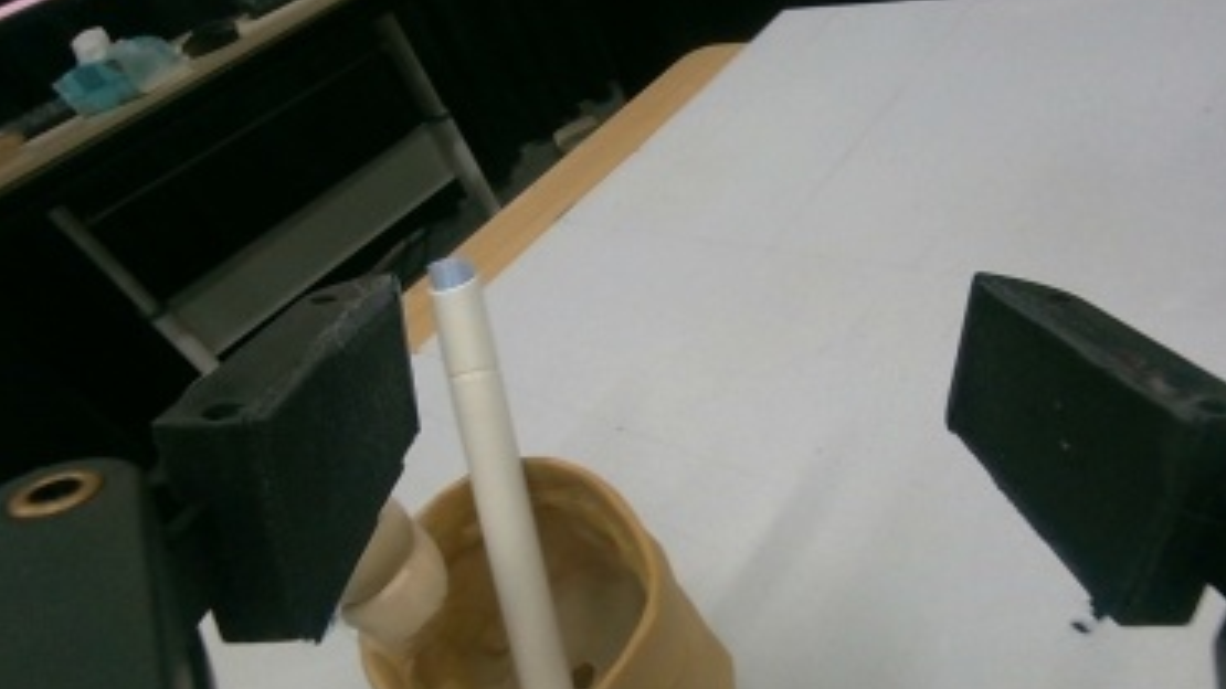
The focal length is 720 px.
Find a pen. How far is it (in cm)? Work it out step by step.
Pixel: (495, 501)
Edges: (474, 500), (525, 488)
Apparent size = √((525 - 474)² + (500 - 488)²) = 52 px
Physical size ≈ 1.2 cm
Distance from the camera = focal length · physical size / apparent size = 720 · 1.2 / 52 = 16.6 cm
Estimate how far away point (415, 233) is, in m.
2.143
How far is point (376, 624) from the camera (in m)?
0.153
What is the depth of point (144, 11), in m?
1.322
